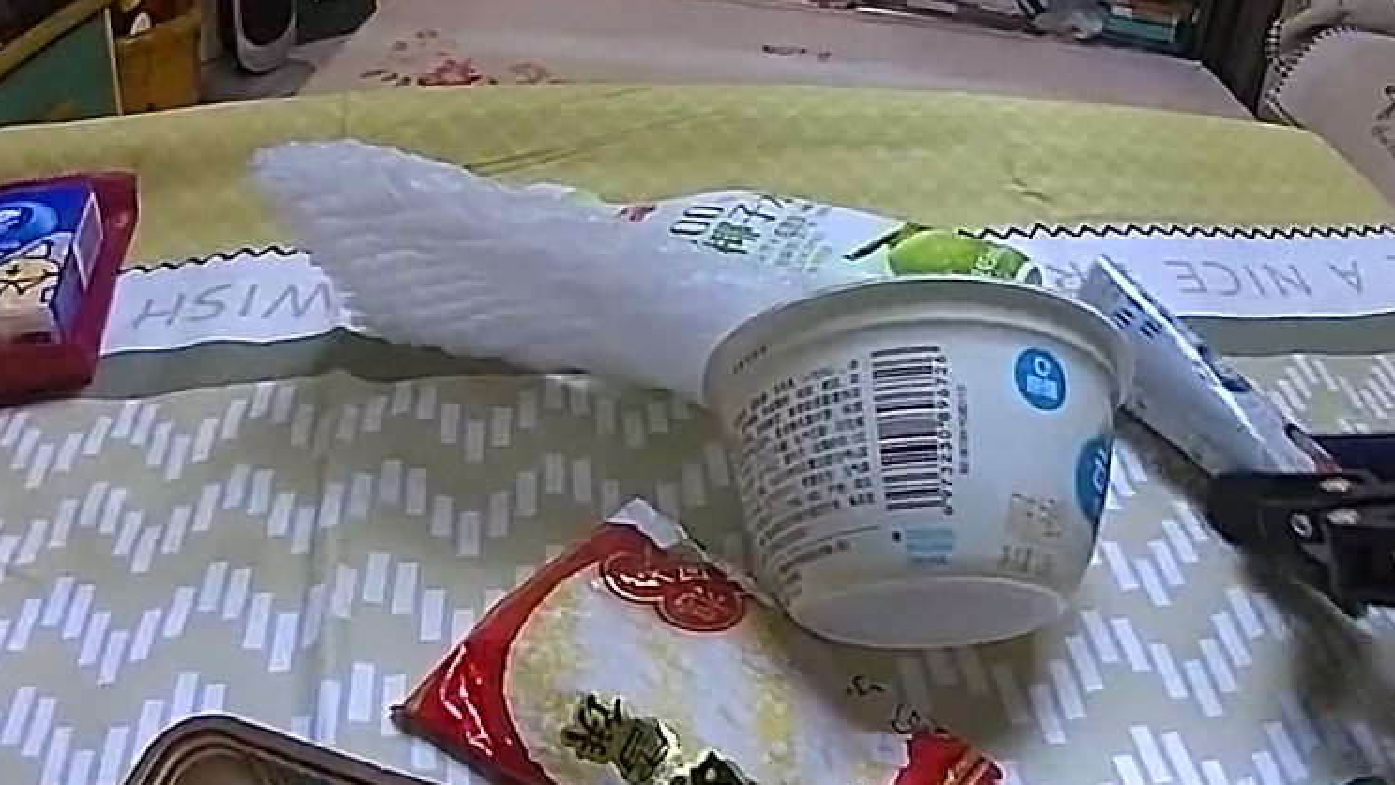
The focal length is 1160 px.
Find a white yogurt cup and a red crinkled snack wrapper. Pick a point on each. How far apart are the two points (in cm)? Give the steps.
White yogurt cup: pixel (920, 438), depth ~ 21.6 cm
Red crinkled snack wrapper: pixel (628, 692), depth ~ 22.1 cm
Offset in the image plane ~ 7.4 cm
Depth offset = 22.1 - 21.6 = 0.5 cm
Total distance = sqrt(offset in the image plane**2 + depth offset**2) = sqrt(7.4**2 + 0.5**2) = 7.4 cm
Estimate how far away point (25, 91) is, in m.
1.509
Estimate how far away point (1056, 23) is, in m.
2.420
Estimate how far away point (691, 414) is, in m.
0.318
